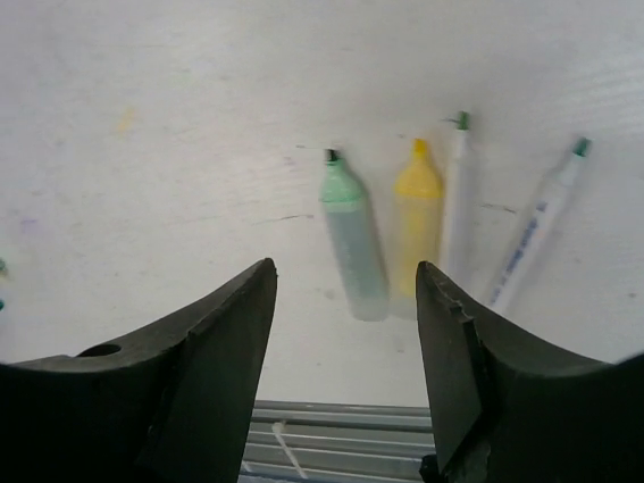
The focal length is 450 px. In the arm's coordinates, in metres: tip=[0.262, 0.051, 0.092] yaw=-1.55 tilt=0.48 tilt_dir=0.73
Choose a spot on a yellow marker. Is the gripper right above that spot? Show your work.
Yellow marker: pixel (417, 190)
Going straight down, the gripper lands at: (400, 185)
Offset right in the image ~ 0.008 m
Offset up in the image ~ -0.001 m
Image right, in the arm's axes = (cos(yaw), sin(yaw)) = (cos(-1.55), sin(-1.55)) = (0.021, -1.000)
Image up, in the arm's axes = (-sin(yaw), cos(yaw)) = (1.000, 0.021)
Move = offset right * image right + offset up * image up = 0.008 * (0.021, -1.000) + (-0.001) * (1.000, 0.021) = (-0.001, -0.008) m
New position = tip + move = (0.262, 0.051) + (-0.001, -0.008) = (0.261, 0.043) m
Distance to move = sqrt((-0.001)**2 + (-0.008)**2) = 0.008 m
Lined up (within 0.02 m)? 0.008 < 0.02, so yes
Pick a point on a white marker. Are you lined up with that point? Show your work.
White marker: pixel (553, 190)
Going straight down, the gripper lands at: (400, 185)
Offset right in the image ~ 0.067 m
Offset up in the image ~ 0.004 m
Image right, in the arm's axes = (cos(yaw), sin(yaw)) = (cos(-1.55), sin(-1.55)) = (0.021, -1.000)
Image up, in the arm's axes = (-sin(yaw), cos(yaw)) = (1.000, 0.021)
Move = offset right * image right + offset up * image up = 0.067 * (0.021, -1.000) + 0.004 * (1.000, 0.021) = (0.005, -0.067) m
New position = tip + move = (0.262, 0.051) + (0.005, -0.067) = (0.267, -0.016) m
Distance to move = sqrt(0.005**2 + (-0.067)**2) = 0.067 m
Lined up (within 0.02 m)? 0.067 >= 0.02, so no
